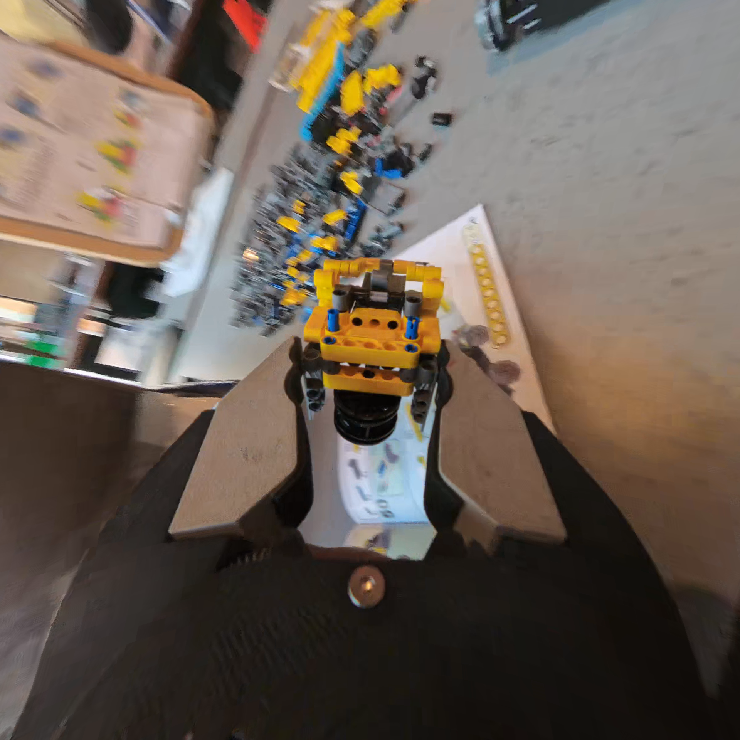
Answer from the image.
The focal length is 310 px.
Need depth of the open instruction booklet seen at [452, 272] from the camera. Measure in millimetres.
In camera coordinates, the open instruction booklet seen at [452, 272] has a depth of 201 millimetres.
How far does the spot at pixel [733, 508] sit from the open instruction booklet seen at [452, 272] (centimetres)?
The estimated distance from the spot at pixel [733, 508] to the open instruction booklet seen at [452, 272] is 16.1 centimetres.
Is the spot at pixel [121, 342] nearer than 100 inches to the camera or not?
yes
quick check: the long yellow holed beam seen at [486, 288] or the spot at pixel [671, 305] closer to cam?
Between the long yellow holed beam seen at [486, 288] and the spot at pixel [671, 305], the one closer to the camera is the spot at pixel [671, 305].
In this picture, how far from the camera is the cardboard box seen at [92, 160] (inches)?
The depth of the cardboard box seen at [92, 160] is 15.9 inches.
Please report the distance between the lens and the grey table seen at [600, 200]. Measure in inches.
The grey table seen at [600, 200] has a depth from the camera of 6.1 inches.
